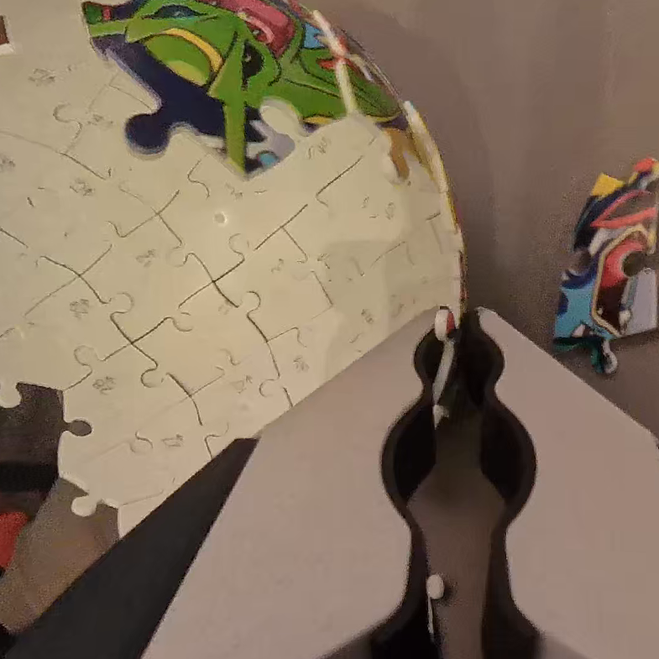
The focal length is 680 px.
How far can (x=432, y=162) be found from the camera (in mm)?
128

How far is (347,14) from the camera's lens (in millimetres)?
233

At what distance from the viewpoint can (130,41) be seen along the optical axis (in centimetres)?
12.1

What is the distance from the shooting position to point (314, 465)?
91 mm

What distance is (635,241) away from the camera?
0.430 ft

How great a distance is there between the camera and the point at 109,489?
0.19 meters
